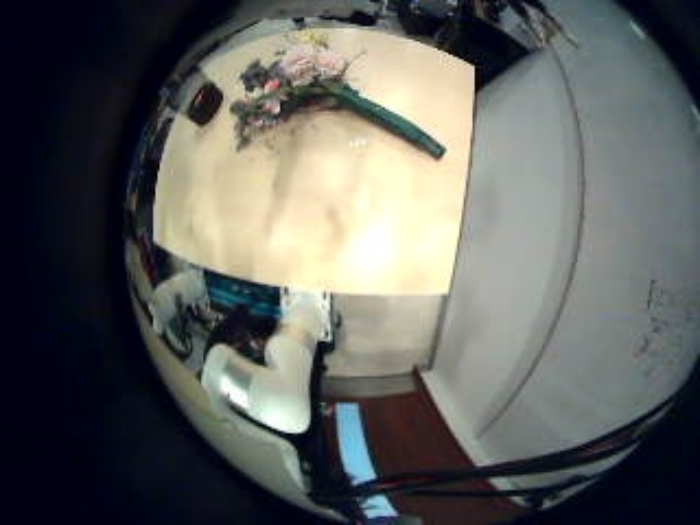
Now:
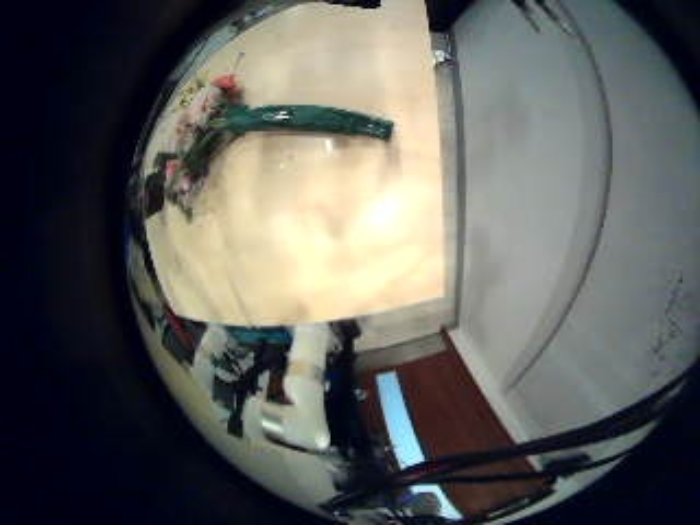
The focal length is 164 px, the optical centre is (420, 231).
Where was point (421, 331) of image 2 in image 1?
[391, 368]
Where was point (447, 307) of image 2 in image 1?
[424, 346]
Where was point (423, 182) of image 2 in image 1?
[449, 192]
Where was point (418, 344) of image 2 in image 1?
[387, 381]
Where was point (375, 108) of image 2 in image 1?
[435, 134]
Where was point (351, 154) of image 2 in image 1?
[407, 159]
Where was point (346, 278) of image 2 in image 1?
[372, 251]
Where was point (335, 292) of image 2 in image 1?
[357, 262]
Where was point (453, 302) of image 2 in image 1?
[431, 342]
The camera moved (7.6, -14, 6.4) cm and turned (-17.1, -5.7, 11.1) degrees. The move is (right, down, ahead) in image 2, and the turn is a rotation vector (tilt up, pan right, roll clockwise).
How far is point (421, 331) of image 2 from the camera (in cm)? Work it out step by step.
In image 1: (391, 368)
Lens distortion: too large to triangulate
Depth by eye ≈ 146.5 cm
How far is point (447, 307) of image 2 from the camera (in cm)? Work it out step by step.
In image 1: (424, 346)
Lens distortion: too large to triangulate
Depth by eye ≈ 144.2 cm
